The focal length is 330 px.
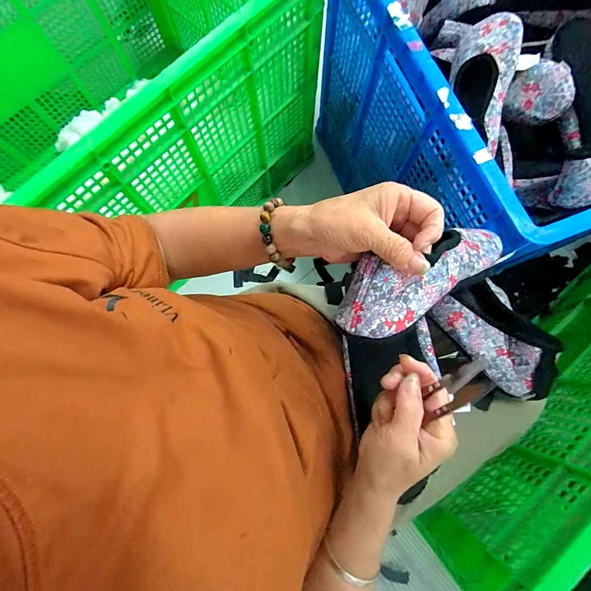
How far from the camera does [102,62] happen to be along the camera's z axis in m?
0.96

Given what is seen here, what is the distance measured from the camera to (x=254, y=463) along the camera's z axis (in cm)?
22.9

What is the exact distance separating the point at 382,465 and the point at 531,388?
27.5 cm

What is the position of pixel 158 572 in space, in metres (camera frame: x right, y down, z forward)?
(-0.074, 0.149, 0.175)

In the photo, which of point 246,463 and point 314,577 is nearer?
point 246,463

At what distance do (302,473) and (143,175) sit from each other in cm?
52.3

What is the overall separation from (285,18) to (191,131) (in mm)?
242

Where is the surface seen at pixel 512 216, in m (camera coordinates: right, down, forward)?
(0.279, -0.102, 0.419)

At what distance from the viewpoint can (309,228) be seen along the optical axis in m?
0.27

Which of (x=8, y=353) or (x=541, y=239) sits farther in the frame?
(x=541, y=239)

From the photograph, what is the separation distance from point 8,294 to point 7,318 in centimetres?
1.2

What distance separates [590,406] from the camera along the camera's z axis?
1.690ft

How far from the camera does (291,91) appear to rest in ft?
2.33

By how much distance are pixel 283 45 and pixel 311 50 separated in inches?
4.00

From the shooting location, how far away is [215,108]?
0.57 metres

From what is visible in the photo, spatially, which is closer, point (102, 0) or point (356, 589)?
point (356, 589)

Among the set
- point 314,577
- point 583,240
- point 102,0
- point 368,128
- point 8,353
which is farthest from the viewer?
point 583,240

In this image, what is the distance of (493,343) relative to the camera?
42.7cm

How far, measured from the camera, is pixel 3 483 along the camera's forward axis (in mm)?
142

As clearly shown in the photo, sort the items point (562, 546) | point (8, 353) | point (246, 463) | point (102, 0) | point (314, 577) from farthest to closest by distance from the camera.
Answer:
point (102, 0), point (562, 546), point (314, 577), point (246, 463), point (8, 353)

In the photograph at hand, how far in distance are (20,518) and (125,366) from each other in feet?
0.26

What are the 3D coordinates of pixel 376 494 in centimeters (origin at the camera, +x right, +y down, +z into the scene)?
(6.6, 16.2, 26.6)

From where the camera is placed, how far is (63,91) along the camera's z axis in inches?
36.74
